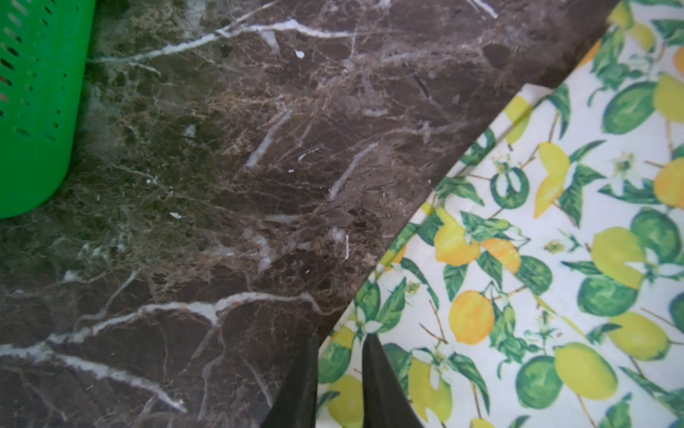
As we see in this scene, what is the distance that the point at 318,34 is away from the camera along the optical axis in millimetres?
156

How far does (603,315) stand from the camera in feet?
0.362

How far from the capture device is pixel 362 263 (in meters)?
0.131

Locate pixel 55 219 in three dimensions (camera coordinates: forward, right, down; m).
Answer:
(0.148, -0.175, 0.003)

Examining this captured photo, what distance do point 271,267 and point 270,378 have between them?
0.053 meters

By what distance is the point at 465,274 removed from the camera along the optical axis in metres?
0.121

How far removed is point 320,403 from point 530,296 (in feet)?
0.373

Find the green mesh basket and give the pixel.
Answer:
(33, 111)

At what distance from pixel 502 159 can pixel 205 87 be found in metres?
0.182

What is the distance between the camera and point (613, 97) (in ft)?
0.399

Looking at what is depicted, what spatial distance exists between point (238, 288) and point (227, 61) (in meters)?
0.135

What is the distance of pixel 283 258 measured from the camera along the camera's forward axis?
0.441 feet

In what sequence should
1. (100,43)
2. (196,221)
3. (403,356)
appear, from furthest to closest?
(100,43) → (196,221) → (403,356)

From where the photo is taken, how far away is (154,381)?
129mm

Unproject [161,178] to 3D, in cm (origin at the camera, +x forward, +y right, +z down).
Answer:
(14.7, -10.9, -2.1)

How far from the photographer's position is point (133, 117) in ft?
0.509

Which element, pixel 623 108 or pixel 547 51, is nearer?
pixel 623 108

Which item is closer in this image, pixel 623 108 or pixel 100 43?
pixel 623 108
